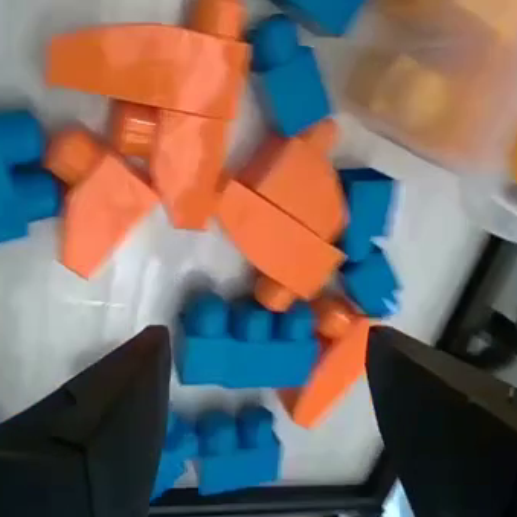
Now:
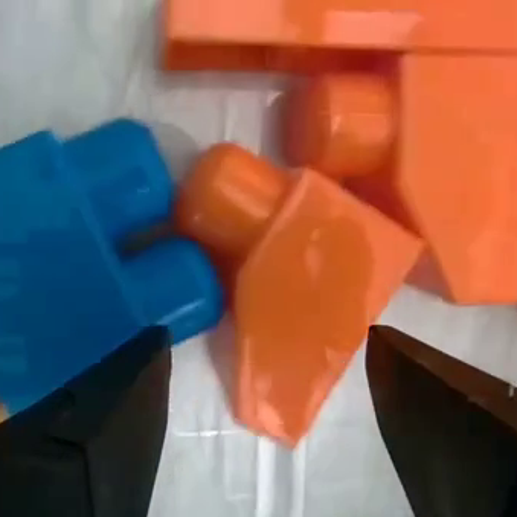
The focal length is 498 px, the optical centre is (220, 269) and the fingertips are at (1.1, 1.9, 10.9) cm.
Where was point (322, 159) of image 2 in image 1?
[119, 148]
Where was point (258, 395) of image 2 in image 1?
[70, 252]
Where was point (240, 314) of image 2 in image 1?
[67, 214]
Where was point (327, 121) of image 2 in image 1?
[123, 130]
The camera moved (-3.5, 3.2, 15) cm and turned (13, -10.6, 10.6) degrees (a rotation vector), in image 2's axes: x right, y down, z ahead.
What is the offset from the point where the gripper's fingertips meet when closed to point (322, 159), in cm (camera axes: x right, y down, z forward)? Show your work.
In image 1: (119, 148)
Lens distortion: small
Corrected for the turn = (119, 148) rotated by (-13, 10.6, -10.6) degrees = (204, 276)
Parallax in x = 204 − 322 = -118 px
Pixels from centre = 204 − 220 = -16 px
Depth = (focal length × move right − pixels from centre × move ahead) ÷ parallax = (498 × (-3.5) − (-16) × 15) ÷ (-118) = (-1743 − (-240)) ÷ (-118) = -1503 ÷ (-118) = 12.7 cm
Right of the camera = (x − centre x) × depth ÷ focal length = (322 − 220) × 12.7 ÷ 498 = 2.6 cm
Down from the camera = (y − centre y) × depth ÷ focal length = (159 − 269) × 12.7 ÷ 498 = -2.8 cm
Offset = (right, down, depth) − fingertips = (2.6, -2.8, 12.7) − (1.1, 1.9, 10.9) = (1.5, -4.7, 1.8) cm
Would closing now pinch that exact spot? no
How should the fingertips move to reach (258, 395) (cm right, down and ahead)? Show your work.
In image 1: (70, 252)
Lens distortion: small
Corrected for the turn = (70, 252) rotated by (-13, 10.6, -10.6) degrees = (174, 384)
Parallax in x = 174 − 258 = -84 px
Pixels from centre = 174 − 220 = -46 px
Depth = (focal length × move right − pixels from centre × move ahead) ÷ parallax = (498 × (-3.5) − (-46) × 15) ÷ (-84) = (-1743 − (-690)) ÷ (-84) = -1053 ÷ (-84) = 12.5 cm
Right of the camera = (x − centre x) × depth ÷ focal length = (258 − 220) × 12.5 ÷ 498 = 1.0 cm
Down from the camera = (y − centre y) × depth ÷ focal length = (395 − 269) × 12.5 ÷ 498 = 3.2 cm
Offset = (right, down, depth) − fingertips = (1.0, 3.2, 12.5) − (1.1, 1.9, 10.9) = (-0.1, 1.3, 1.6) cm
Would closing now pinch that exact spot? maybe
